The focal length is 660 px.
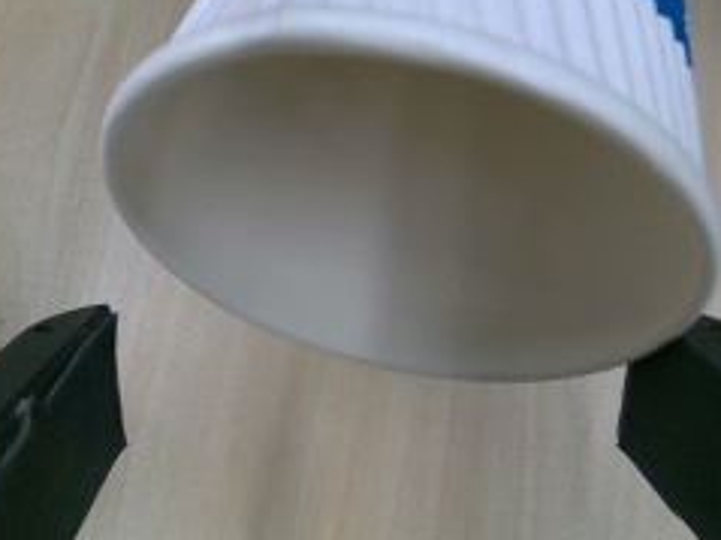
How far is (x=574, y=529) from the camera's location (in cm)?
17.3

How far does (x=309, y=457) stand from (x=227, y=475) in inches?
0.86

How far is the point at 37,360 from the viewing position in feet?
0.255

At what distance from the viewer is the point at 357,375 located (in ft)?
0.583

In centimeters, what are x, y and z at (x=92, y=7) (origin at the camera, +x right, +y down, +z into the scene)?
(-8.3, -8.1, 20.0)

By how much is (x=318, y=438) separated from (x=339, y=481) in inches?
0.48

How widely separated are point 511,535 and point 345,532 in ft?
0.142

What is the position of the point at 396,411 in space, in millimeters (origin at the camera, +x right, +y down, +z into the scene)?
(9, 38, 176)

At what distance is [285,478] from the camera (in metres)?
0.168

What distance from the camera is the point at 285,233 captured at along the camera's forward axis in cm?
11.1

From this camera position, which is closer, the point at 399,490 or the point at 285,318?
the point at 285,318

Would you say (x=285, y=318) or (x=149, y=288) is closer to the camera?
(x=285, y=318)

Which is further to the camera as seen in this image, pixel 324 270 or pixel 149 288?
pixel 149 288

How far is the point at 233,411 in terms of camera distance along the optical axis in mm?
171

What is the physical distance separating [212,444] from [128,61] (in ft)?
0.384

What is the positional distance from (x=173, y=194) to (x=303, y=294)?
2.9 centimetres

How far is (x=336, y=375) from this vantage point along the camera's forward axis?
0.581ft

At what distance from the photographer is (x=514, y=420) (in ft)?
0.588

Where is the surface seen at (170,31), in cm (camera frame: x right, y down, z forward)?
(-5.9, -7.3, 20.0)

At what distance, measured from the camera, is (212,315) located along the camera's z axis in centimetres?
17.7
